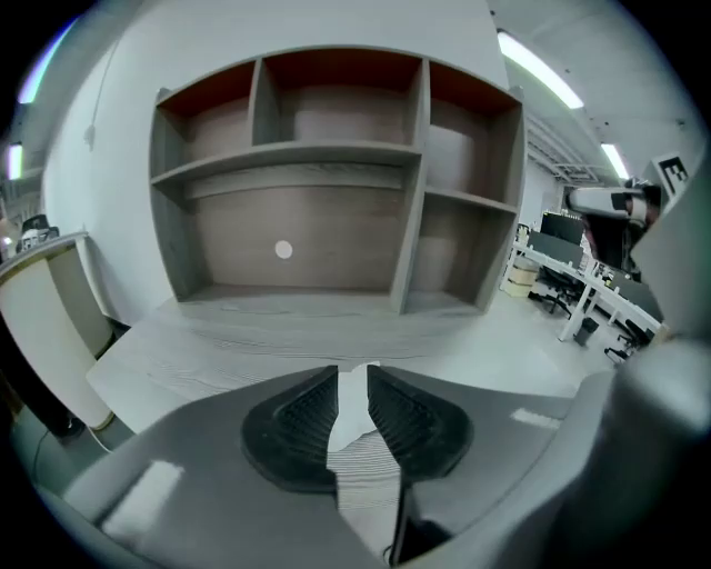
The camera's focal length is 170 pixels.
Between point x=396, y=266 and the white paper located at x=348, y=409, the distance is 32.5 centimeters.
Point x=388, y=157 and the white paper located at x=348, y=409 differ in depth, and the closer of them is the white paper located at x=348, y=409.
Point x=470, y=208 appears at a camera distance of 39.2 centimeters.
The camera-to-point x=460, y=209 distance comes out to 39.4 centimeters.
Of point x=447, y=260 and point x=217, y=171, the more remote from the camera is point x=447, y=260.
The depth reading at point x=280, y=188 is 35.7 centimeters.
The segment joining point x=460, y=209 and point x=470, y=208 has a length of 3.5 centimeters.
